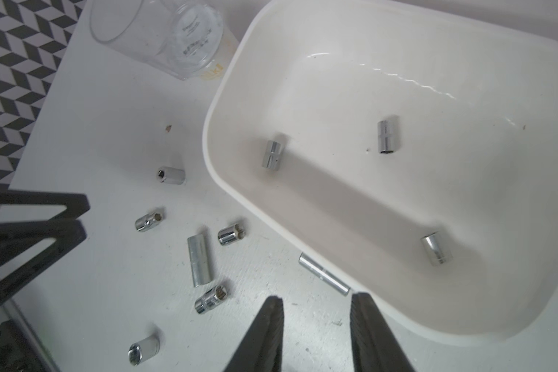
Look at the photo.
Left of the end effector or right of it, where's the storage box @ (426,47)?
Right.
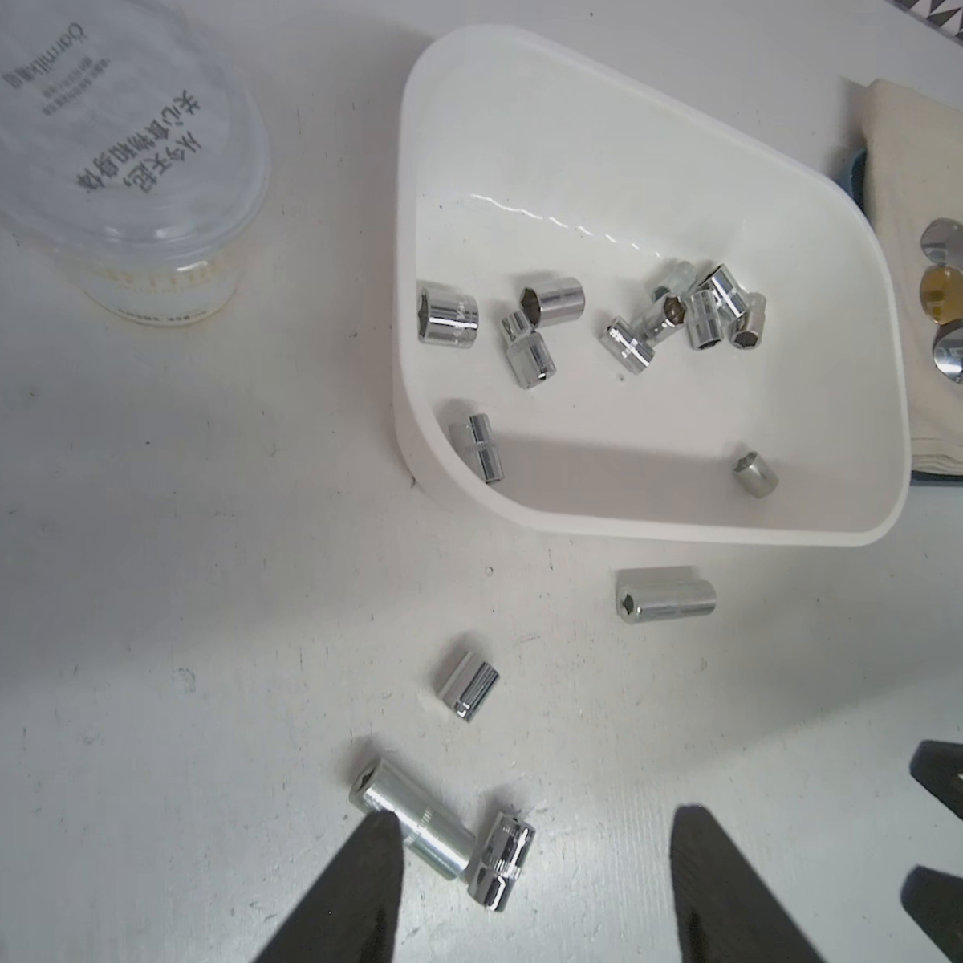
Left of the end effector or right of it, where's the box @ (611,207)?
Right.
